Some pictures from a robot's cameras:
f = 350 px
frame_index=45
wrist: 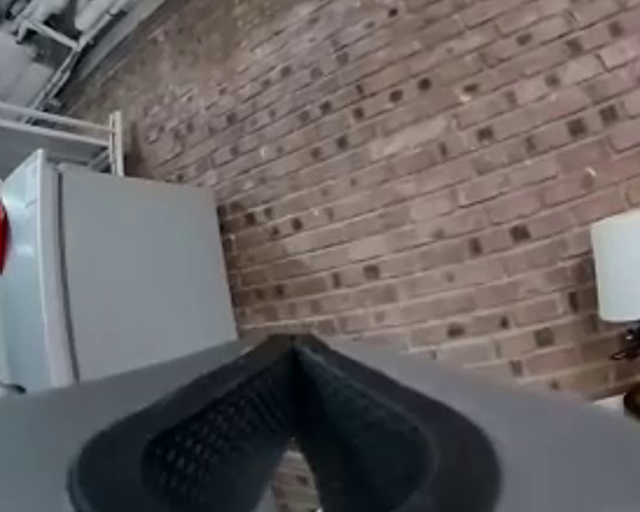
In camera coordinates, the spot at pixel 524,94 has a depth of 686 mm.
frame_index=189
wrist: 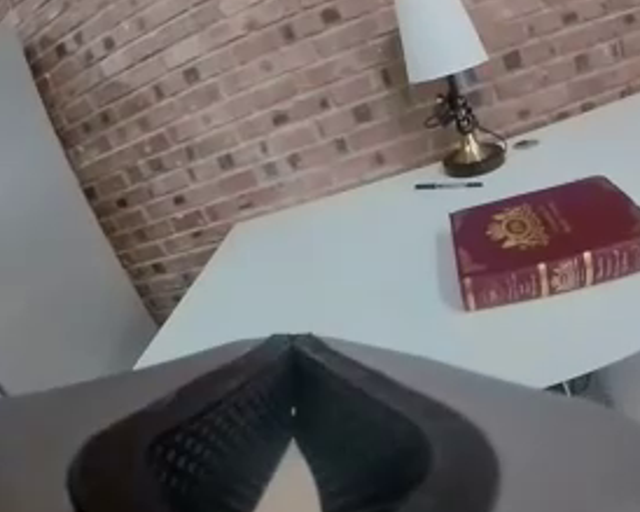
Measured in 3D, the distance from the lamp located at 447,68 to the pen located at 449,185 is 225 mm.
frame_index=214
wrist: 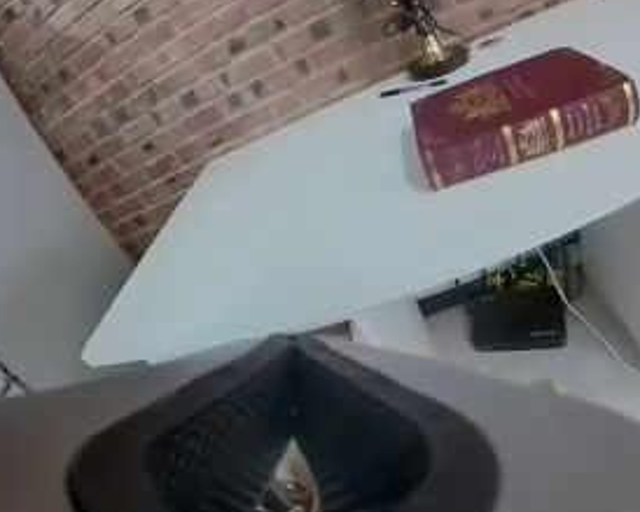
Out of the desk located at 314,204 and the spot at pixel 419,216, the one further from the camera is the desk located at 314,204.
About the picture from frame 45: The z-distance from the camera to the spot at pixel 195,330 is 908 mm.
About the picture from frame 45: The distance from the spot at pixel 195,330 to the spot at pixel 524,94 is 991 mm.
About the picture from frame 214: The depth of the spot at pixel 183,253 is 519 mm.
